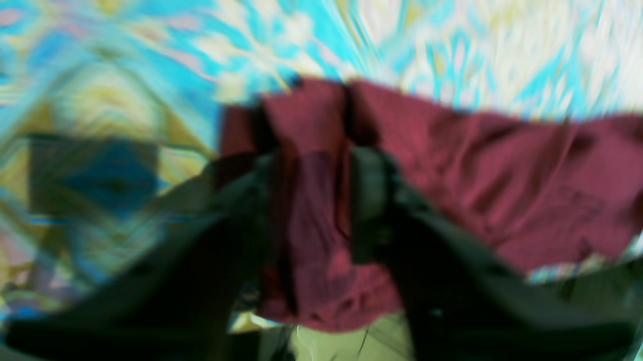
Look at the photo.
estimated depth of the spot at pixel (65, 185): 11.4 cm
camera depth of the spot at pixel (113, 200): 12.2 cm
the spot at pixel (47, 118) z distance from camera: 10.7 cm
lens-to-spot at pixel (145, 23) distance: 11.2 cm
